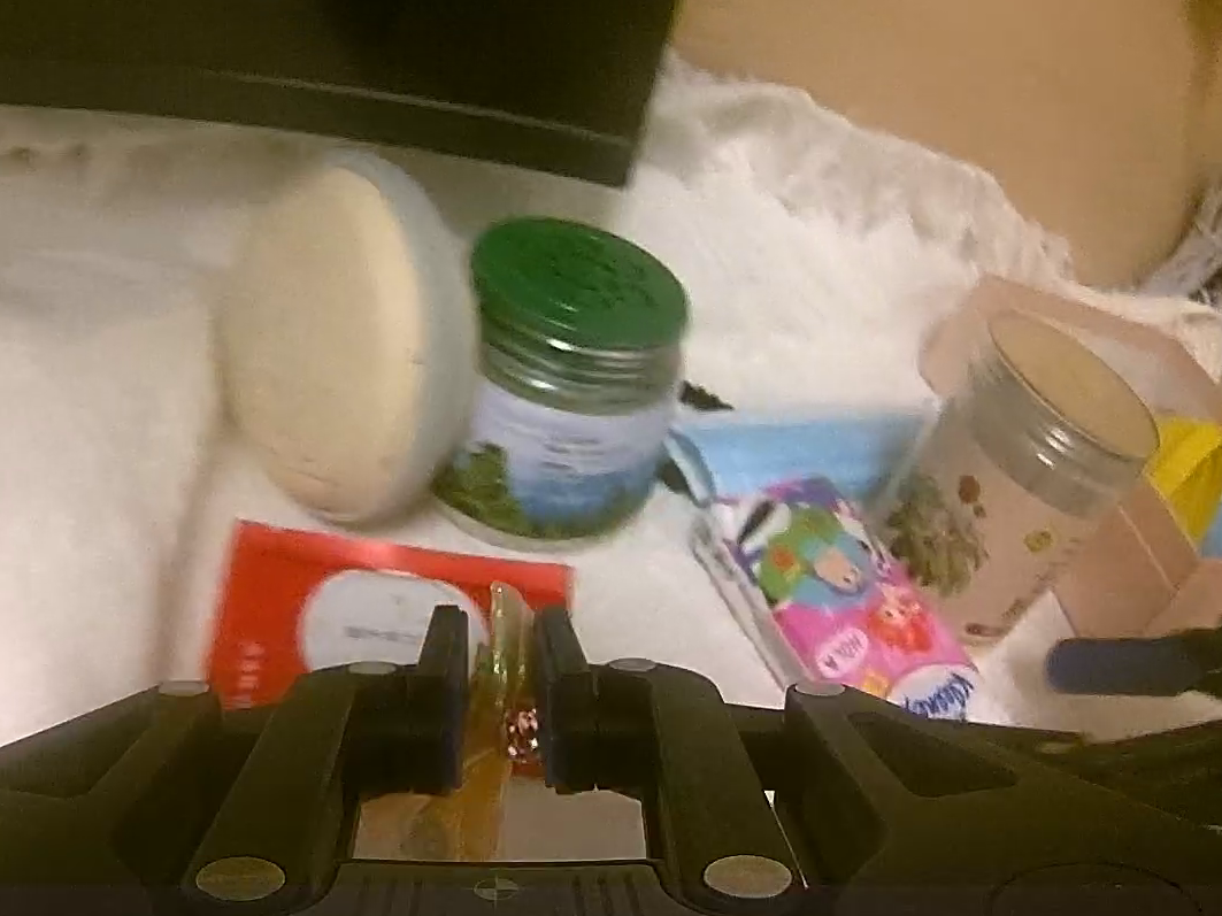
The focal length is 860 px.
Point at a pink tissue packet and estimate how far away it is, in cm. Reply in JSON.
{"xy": [819, 593], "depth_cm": 23.2}
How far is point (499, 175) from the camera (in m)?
0.324
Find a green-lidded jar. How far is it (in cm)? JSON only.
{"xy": [582, 318], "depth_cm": 22.8}
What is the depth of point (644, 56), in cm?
26.5
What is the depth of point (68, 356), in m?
0.240
